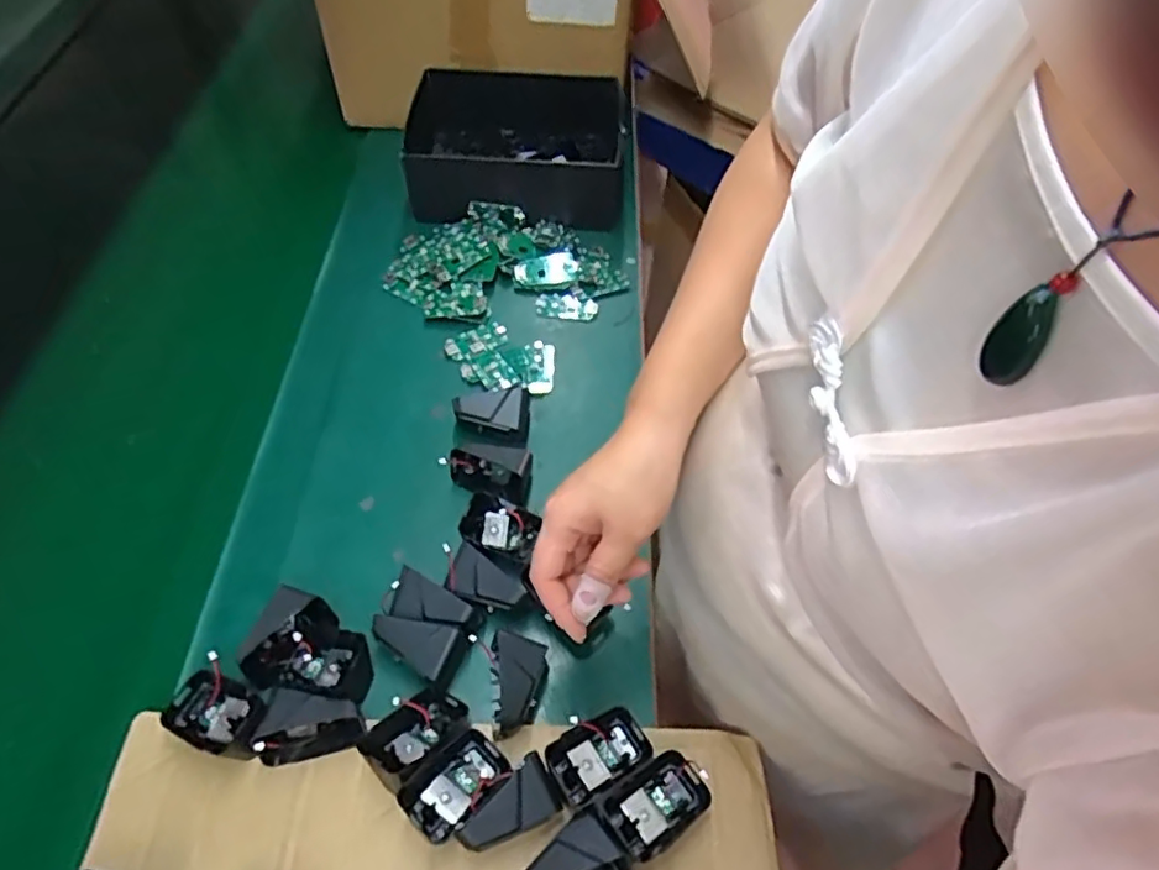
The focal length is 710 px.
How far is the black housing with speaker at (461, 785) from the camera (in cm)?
46.6
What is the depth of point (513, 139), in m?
0.801
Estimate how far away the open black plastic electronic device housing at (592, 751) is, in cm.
48.2
